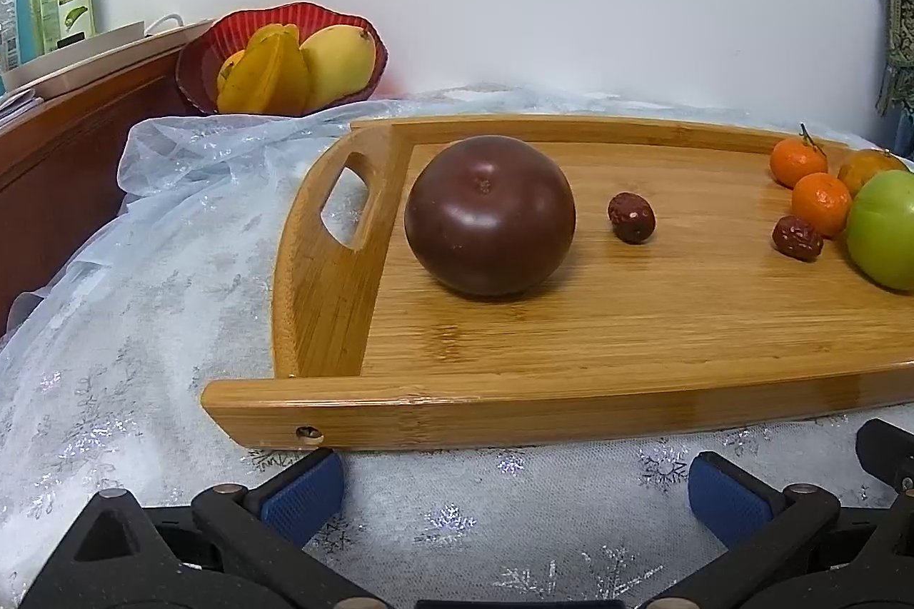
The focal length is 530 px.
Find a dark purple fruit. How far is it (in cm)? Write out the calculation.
Location: (492, 218)
Opposite edges: (422, 171), (560, 263)
Span in pixels = sqrt((560 - 422)^2 + (263 - 171)^2) = 166 px
True span ≈ 6.2 cm
Depth = focal length * true span / span in pixels = 530 * 6.2 / 166 = 19.8 cm
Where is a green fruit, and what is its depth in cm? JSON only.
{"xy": [900, 227], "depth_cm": 19.8}
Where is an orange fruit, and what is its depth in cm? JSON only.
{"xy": [797, 156], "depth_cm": 29.5}
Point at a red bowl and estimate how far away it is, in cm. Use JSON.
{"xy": [198, 63], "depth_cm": 42.2}
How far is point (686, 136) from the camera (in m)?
0.351
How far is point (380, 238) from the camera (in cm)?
23.2
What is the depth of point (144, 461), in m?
0.148
